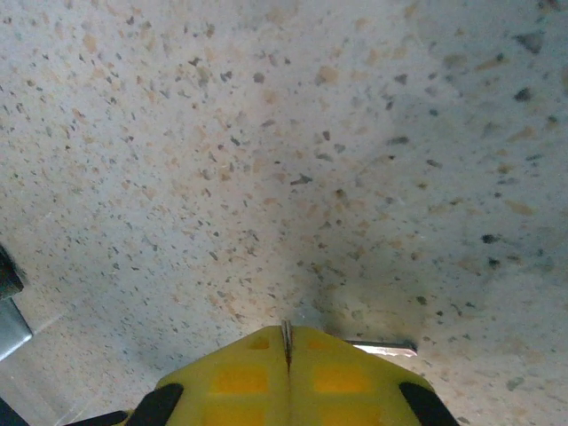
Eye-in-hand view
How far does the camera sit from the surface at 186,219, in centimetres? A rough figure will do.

Roughly 10 centimetres.

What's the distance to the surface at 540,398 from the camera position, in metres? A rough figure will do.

Roughly 0.08 metres.

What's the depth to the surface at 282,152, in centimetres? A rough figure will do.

Roughly 7 centimetres.

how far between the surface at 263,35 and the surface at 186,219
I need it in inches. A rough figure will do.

Roughly 2 inches.

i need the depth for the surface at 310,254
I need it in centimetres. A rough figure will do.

Roughly 9 centimetres.

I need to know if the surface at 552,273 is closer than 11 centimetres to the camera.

Yep.

